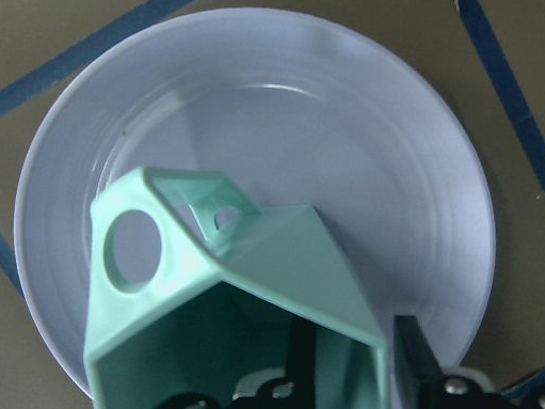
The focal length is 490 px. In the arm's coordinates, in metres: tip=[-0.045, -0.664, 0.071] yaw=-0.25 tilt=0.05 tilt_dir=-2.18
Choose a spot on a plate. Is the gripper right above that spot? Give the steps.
Plate: pixel (282, 100)
Spot straight below the gripper: (354, 347)
Gap right in the picture ≈ -0.027 m
Gap up in the picture ≈ 0.079 m
Picture right, in the arm's axes = (cos(yaw), sin(yaw)) = (cos(-0.25), sin(-0.25)) = (0.969, -0.247)
Picture up, in the arm's axes = (-sin(yaw), cos(yaw)) = (0.247, 0.969)
Move = gap right × picture right + gap up × picture up = -0.027 × (0.969, -0.247) + 0.079 × (0.247, 0.969) = (-0.007, 0.083) m
Target = tip + move = (-0.045, -0.664) + (-0.007, 0.083) = (-0.052, -0.581) m
Length of the move = √((-0.007)² + 0.083²) = 0.083 m
Lined up (within 0.02 m)? 0.083 ≥ 0.02, so no
